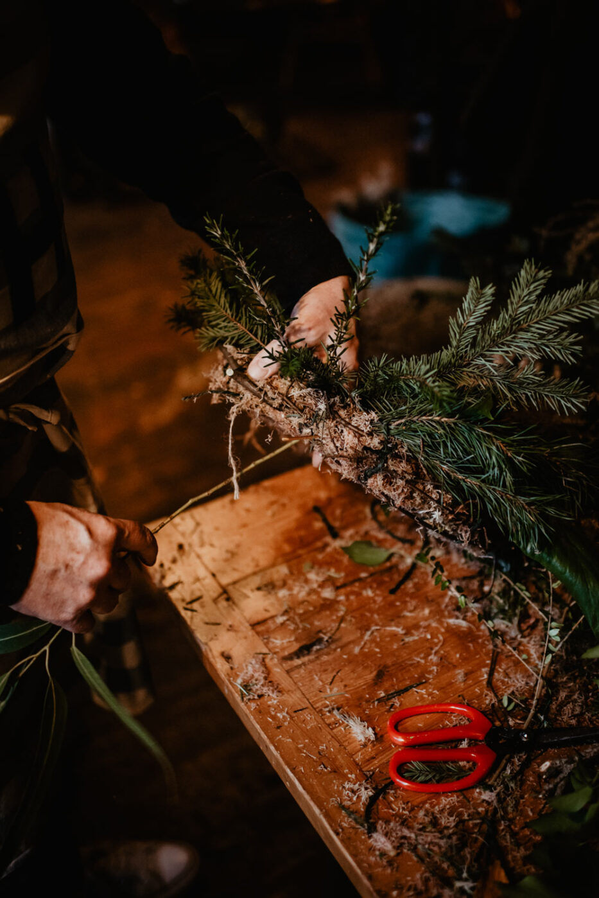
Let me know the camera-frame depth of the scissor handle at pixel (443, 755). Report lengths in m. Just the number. 0.613
